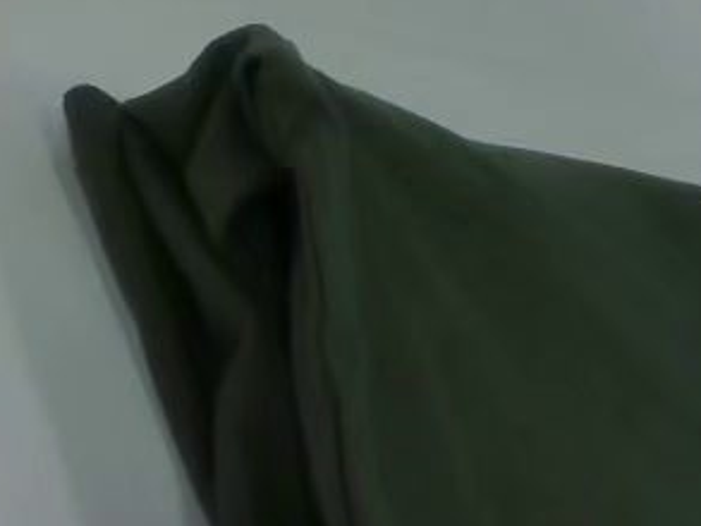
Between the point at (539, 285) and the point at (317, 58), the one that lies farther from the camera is the point at (317, 58).
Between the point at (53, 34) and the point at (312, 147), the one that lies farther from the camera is the point at (53, 34).
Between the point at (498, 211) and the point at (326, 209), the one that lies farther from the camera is the point at (498, 211).
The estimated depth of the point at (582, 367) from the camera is 34.0 centimeters.
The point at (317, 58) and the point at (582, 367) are 12.7 centimeters apart.
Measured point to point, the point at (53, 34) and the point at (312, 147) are 9.5 centimeters apart.
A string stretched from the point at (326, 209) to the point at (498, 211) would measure 8.2 centimeters.
